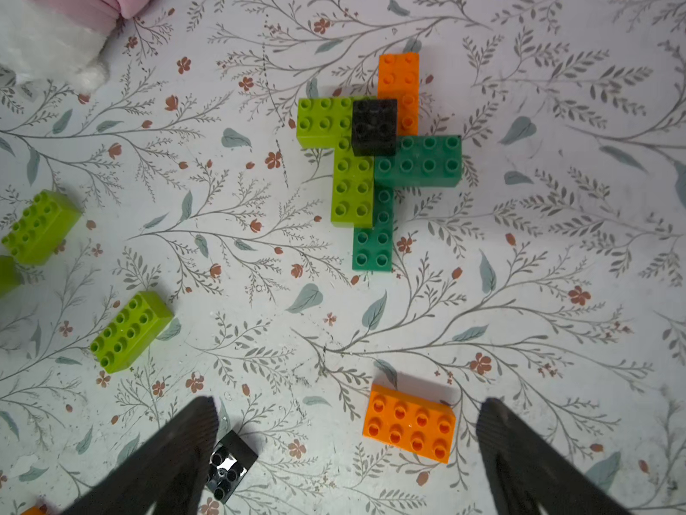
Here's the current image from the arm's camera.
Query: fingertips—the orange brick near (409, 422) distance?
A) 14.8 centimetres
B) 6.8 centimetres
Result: A
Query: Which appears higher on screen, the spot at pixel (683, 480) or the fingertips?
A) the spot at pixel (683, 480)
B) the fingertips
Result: B
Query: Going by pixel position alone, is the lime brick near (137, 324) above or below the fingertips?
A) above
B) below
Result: A
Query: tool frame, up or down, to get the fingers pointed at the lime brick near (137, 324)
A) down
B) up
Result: A
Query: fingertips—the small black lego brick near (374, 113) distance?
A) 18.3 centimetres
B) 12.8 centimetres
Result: A
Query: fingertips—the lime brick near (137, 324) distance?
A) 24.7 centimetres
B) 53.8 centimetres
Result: A
